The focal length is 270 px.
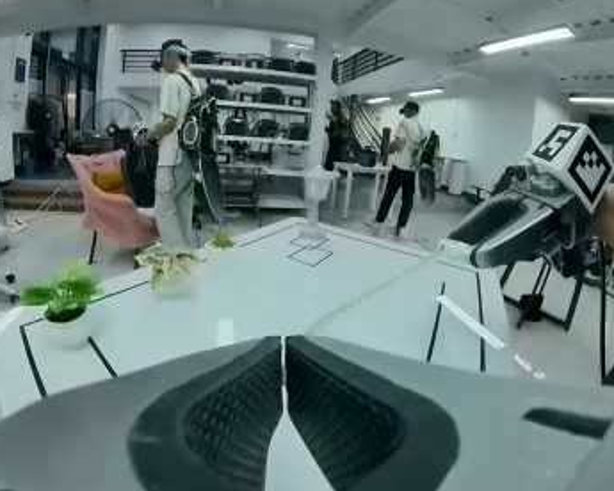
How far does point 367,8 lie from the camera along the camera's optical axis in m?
2.716

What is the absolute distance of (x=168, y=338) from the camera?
0.320m

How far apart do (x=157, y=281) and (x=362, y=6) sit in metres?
4.090

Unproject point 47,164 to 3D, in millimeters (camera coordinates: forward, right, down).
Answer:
(3848, -5253, -1478)

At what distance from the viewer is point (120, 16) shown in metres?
2.405

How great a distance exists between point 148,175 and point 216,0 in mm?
2675

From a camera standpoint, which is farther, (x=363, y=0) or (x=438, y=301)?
(x=363, y=0)

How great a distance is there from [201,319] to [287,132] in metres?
3.395

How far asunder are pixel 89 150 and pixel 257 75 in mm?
4016

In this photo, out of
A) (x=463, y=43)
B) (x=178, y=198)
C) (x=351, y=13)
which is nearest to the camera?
(x=178, y=198)

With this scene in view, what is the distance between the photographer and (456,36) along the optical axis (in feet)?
10.223

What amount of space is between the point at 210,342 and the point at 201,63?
3641 millimetres

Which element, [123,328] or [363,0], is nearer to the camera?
[123,328]

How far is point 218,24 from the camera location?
2932 millimetres

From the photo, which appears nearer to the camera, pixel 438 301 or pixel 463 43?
pixel 438 301

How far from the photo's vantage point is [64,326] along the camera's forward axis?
237mm

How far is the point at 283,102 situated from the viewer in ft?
10.588

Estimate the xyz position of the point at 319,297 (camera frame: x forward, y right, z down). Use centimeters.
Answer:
(46.7, 2.2, 9.1)

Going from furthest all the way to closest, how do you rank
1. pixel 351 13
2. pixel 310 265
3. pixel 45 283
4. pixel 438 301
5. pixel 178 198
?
pixel 351 13 > pixel 178 198 > pixel 310 265 > pixel 438 301 > pixel 45 283

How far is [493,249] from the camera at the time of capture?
25.3cm

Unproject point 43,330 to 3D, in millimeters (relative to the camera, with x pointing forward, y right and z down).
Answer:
(262, -345, 128)

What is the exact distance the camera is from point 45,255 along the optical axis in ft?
5.654

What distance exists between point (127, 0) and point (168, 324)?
14.817 ft
